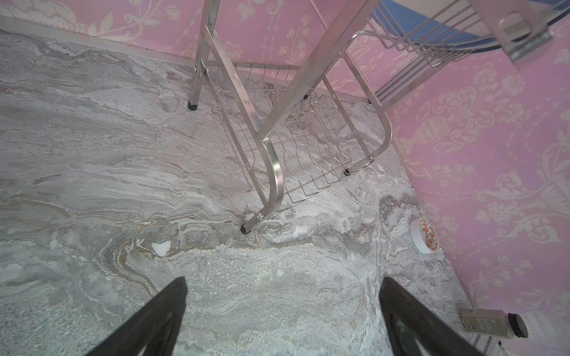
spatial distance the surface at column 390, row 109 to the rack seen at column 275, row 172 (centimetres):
74.1
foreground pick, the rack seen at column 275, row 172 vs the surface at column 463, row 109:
rack seen at column 275, row 172
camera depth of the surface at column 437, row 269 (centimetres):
55.8
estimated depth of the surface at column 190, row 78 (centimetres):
38.9
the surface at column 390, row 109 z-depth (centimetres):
77.7
